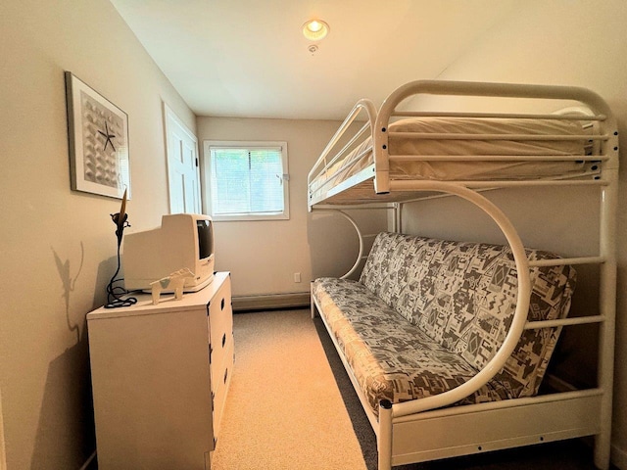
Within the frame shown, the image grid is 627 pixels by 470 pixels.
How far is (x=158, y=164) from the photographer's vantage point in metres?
2.05

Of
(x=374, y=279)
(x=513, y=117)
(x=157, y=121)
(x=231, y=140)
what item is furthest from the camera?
(x=231, y=140)

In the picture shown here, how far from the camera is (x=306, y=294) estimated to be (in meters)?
3.33

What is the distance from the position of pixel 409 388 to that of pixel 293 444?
688 millimetres

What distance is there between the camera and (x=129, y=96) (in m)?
1.67

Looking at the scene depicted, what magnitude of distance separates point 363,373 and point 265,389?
2.95 ft

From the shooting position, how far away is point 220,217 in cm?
317

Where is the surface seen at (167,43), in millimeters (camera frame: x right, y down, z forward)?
(-969, -1268, 1813)

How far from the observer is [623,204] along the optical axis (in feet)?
3.55

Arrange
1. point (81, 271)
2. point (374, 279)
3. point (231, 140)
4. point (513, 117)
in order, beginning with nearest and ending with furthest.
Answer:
point (513, 117), point (81, 271), point (374, 279), point (231, 140)

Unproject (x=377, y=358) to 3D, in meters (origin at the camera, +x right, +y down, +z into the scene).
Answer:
(0.28, 0.54, 1.19)

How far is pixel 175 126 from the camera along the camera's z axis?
2432mm

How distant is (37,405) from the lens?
3.13 feet

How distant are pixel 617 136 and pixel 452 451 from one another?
51.8 inches

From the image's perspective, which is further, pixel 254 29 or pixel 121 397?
pixel 254 29

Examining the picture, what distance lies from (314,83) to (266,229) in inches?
63.7

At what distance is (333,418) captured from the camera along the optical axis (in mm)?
1451

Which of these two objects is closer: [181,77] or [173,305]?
[173,305]

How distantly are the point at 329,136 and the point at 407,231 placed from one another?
145 centimetres

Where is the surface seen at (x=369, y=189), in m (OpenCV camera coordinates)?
(0.33, -0.27, 1.60)

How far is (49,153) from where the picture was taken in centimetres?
104

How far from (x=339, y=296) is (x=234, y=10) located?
1.98 m

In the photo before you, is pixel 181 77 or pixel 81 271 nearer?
pixel 81 271
